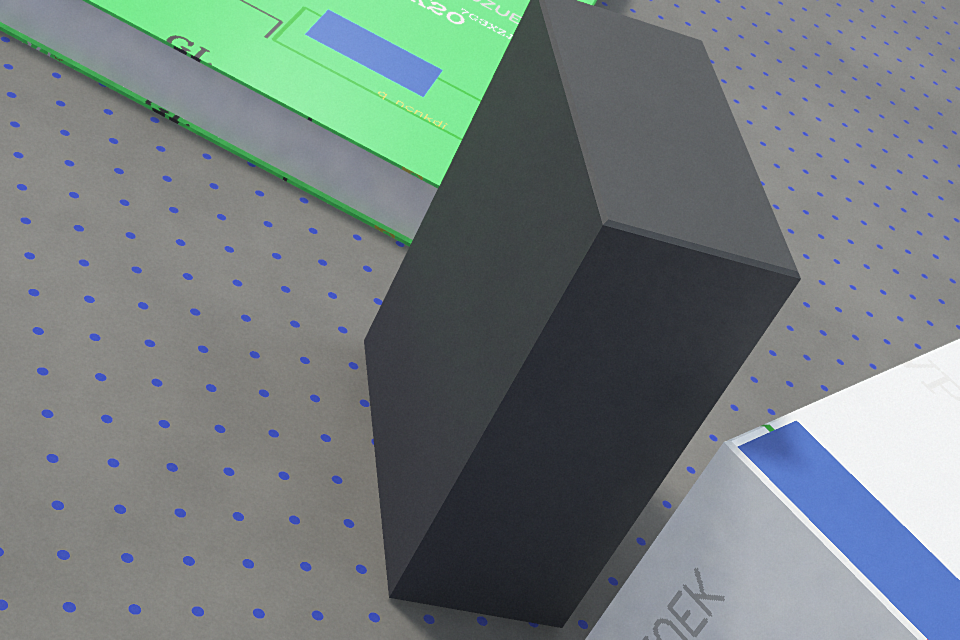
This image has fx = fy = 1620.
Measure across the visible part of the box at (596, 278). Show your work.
True span ≈ 12.3 cm
Opposite edges: (437, 605), (706, 54)
Apparent span = sqrt((706 - 437)^2 + (605 - 54)^2) = 613 px
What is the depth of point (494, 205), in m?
0.314
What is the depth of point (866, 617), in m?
0.273
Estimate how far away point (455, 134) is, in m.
0.423
